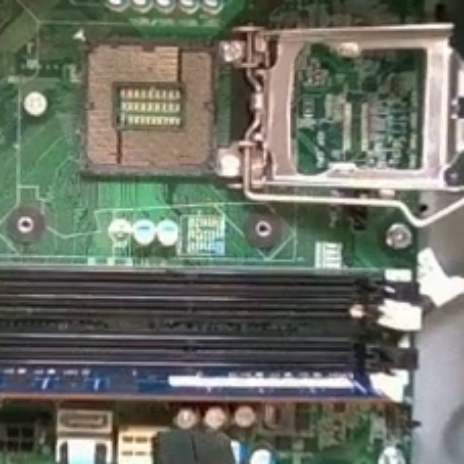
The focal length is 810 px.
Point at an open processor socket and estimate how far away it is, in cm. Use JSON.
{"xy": [154, 105], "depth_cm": 25.5}
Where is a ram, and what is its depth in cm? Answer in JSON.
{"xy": [154, 377], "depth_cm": 24.4}
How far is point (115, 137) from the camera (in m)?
0.254
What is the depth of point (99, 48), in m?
0.254
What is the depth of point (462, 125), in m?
0.228
